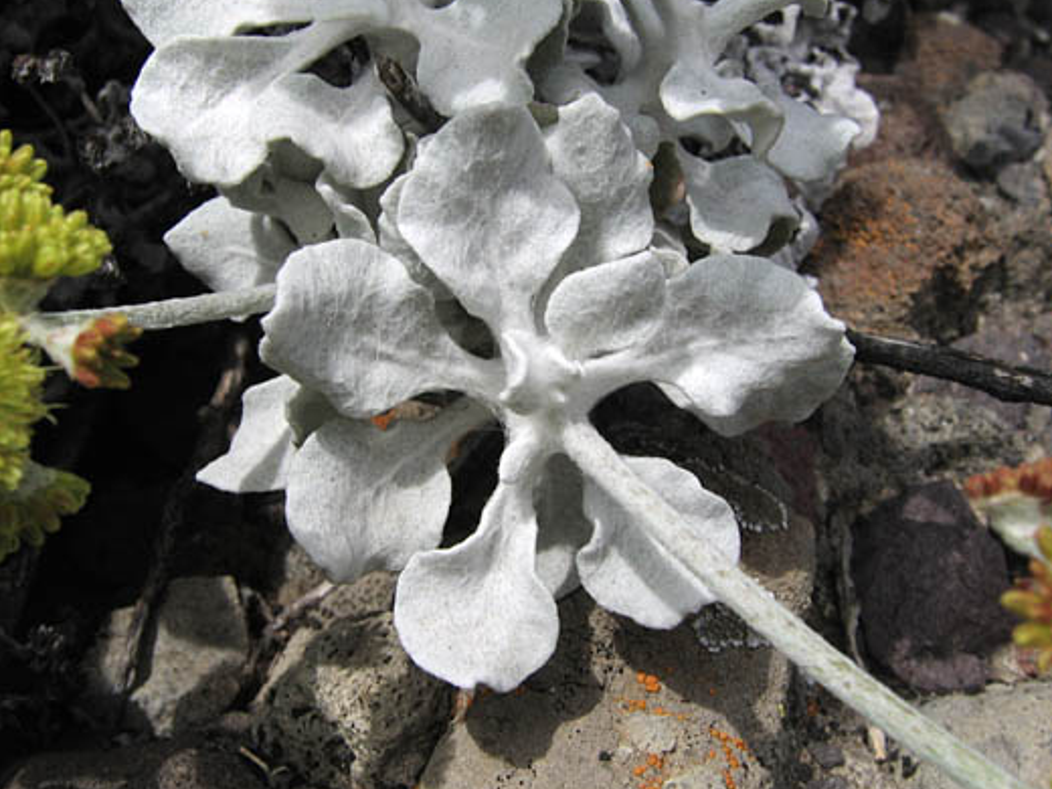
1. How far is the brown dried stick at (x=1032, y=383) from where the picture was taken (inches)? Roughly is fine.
~7 in
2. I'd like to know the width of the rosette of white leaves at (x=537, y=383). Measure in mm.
~50 mm
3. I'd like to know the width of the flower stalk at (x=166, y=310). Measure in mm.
~3 mm
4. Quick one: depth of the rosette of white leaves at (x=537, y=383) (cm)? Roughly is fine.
~17 cm
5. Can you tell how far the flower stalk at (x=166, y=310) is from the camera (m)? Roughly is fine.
~0.16 m
